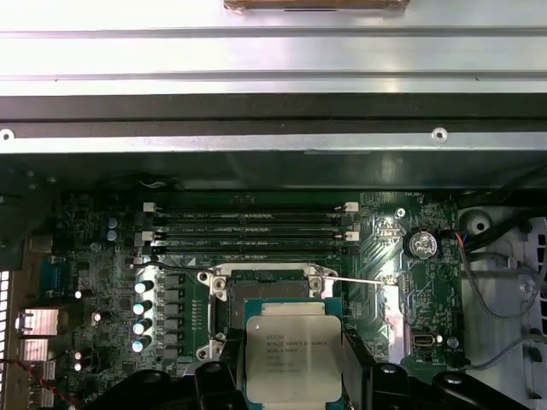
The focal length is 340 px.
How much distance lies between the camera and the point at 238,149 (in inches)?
4.18

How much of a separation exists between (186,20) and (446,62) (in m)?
0.223

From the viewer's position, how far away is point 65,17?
0.940 feet

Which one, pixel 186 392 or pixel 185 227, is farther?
pixel 185 227

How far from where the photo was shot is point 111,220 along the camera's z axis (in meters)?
0.246

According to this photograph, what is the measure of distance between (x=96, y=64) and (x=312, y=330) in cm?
27.7

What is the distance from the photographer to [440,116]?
0.105 metres

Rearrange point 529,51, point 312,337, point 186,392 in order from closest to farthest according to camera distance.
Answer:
point 186,392 < point 312,337 < point 529,51

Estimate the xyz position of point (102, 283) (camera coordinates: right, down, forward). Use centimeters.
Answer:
(-12.7, 5.5, 24.9)

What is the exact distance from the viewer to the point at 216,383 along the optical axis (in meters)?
0.098

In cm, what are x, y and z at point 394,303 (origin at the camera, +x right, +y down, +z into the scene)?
(8.8, 6.9, 24.7)

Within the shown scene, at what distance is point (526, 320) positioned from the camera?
0.258m

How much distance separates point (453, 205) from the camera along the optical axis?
254 mm

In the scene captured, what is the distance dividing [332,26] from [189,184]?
18.1cm

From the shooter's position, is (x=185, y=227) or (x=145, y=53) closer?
(x=185, y=227)

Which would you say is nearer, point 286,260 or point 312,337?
point 312,337

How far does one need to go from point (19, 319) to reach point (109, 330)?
56 mm

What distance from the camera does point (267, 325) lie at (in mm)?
149

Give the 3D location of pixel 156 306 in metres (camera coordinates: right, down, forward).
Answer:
(-0.086, 0.071, 0.246)

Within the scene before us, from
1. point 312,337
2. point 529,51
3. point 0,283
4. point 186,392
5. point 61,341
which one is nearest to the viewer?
point 186,392

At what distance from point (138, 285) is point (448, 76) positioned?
0.297 metres

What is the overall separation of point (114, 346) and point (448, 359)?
242mm

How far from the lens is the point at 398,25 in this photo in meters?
0.285
